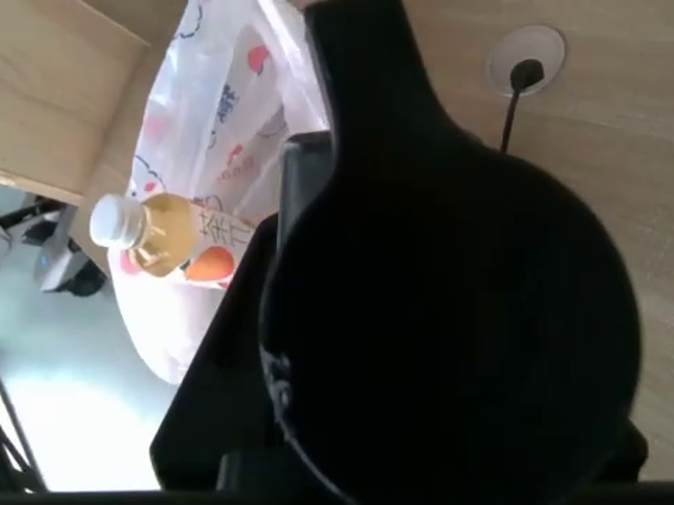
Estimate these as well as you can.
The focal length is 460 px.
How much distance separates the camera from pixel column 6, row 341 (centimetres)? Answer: 231.6 centimetres
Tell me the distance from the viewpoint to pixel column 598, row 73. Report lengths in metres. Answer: 0.333 metres
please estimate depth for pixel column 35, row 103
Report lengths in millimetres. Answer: 637 millimetres
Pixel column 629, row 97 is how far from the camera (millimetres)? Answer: 319 millimetres
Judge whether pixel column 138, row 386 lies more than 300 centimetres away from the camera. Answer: no
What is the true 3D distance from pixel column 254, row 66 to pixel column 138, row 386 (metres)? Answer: 1.551 metres
